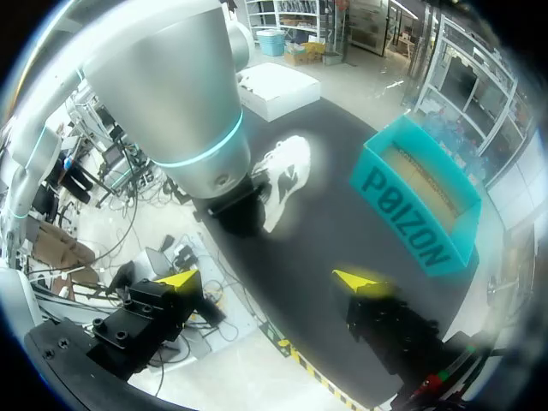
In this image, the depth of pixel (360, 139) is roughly 568 mm.
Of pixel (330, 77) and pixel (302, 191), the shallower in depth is pixel (302, 191).
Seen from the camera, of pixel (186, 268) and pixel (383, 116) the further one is pixel (383, 116).
